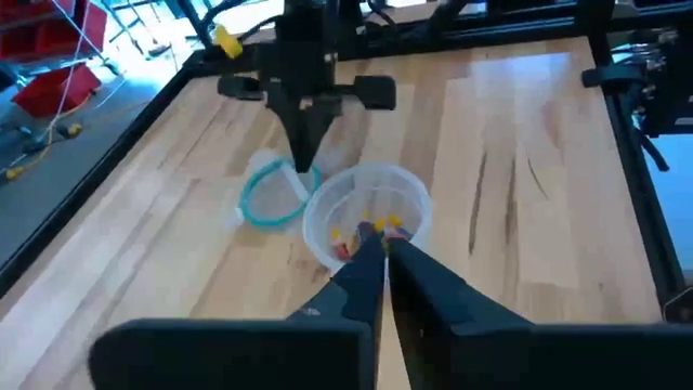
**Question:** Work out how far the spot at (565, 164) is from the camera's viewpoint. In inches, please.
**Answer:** 15.1 in

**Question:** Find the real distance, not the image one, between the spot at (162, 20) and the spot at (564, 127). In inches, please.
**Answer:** 137.7 in

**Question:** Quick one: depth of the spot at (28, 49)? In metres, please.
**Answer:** 2.382 m

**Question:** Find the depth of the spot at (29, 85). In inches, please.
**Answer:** 92.4 in

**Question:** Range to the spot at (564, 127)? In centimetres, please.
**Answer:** 41.8 cm

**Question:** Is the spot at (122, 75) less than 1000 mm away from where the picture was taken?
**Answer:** No

